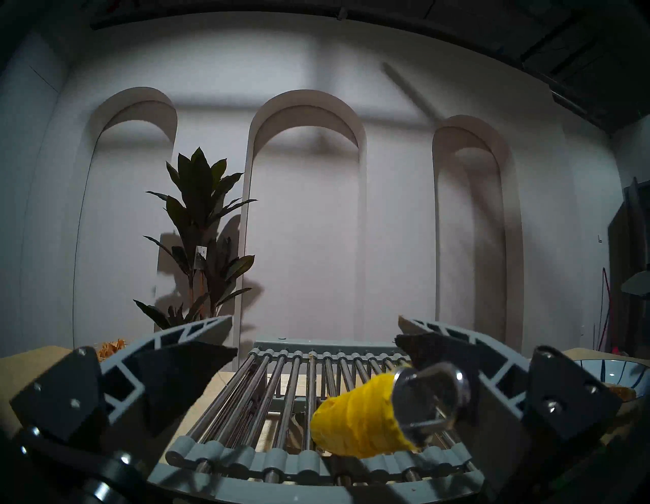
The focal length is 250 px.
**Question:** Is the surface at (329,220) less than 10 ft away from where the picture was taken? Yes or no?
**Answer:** yes

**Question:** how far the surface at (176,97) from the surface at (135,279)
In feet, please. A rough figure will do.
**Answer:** 4 ft

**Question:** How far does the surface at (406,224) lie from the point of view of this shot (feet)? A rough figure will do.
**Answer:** 5 ft

